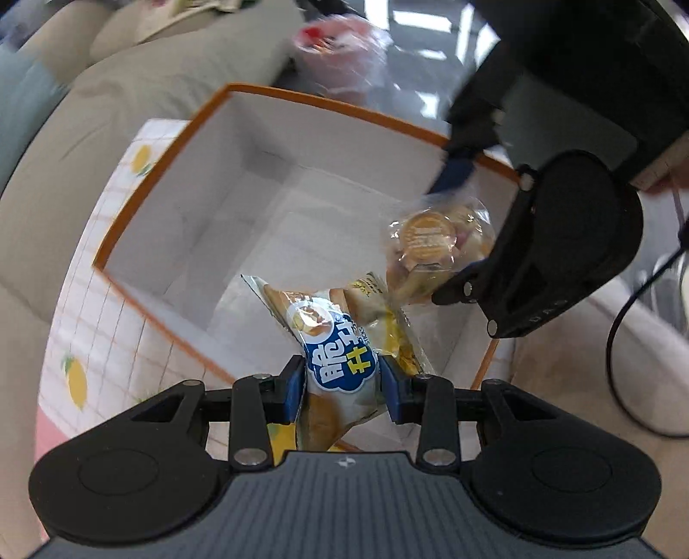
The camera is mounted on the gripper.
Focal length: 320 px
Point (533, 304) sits 3.9 inches from the camera.
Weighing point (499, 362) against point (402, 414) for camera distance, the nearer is point (402, 414).
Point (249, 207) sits 12.9 inches from the camera.
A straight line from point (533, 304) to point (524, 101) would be 3.3 inches long.
